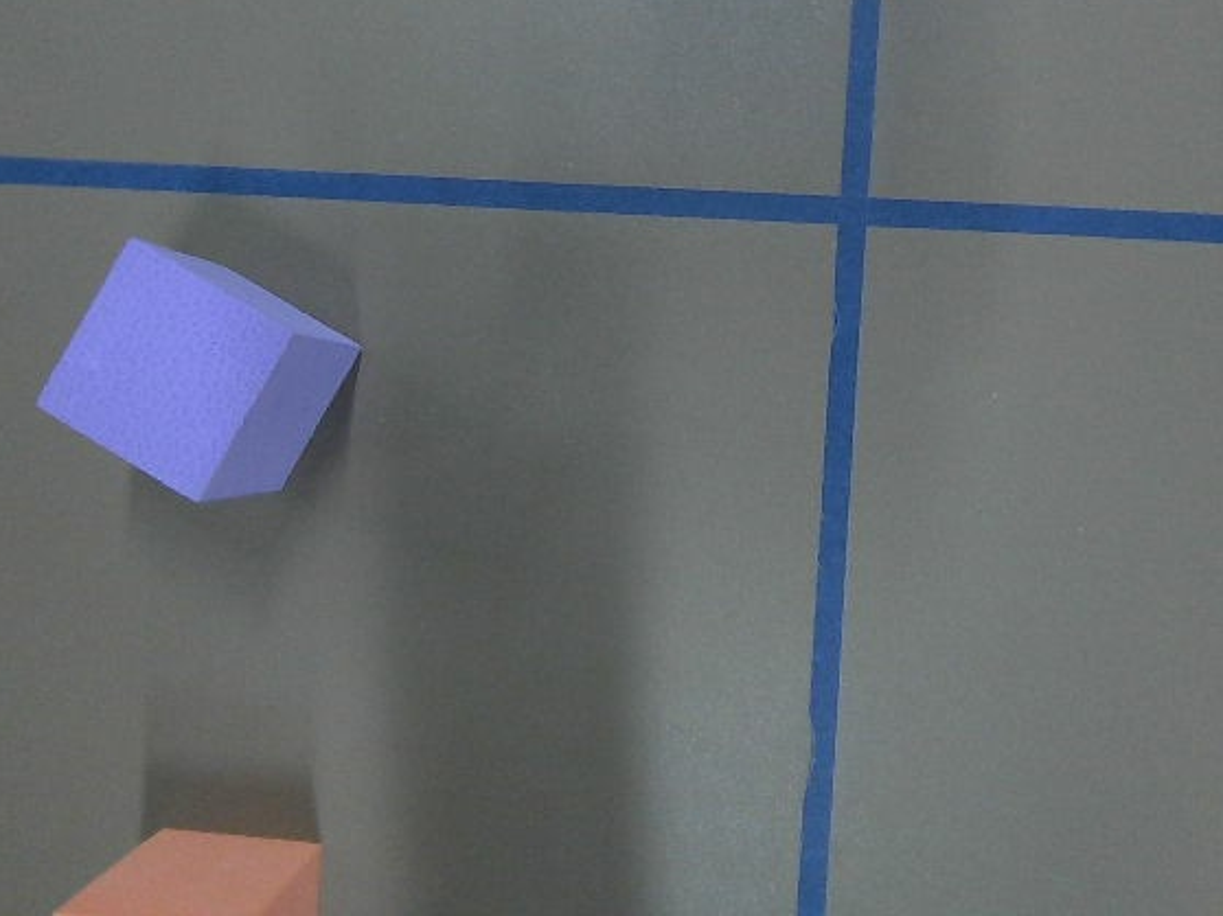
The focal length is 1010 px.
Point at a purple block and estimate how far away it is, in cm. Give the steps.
Pixel: (191, 373)
Opposite edges: (85, 313), (308, 440)
Span in the image = √((308 - 85)² + (440 - 313)²) = 257 px
Physical span ≈ 8.1 cm
Depth = focal length × physical span / span in the image = 1010 × 8.1 / 257 = 31.8 cm
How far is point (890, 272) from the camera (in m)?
0.362
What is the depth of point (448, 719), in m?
0.367
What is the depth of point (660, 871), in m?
0.363
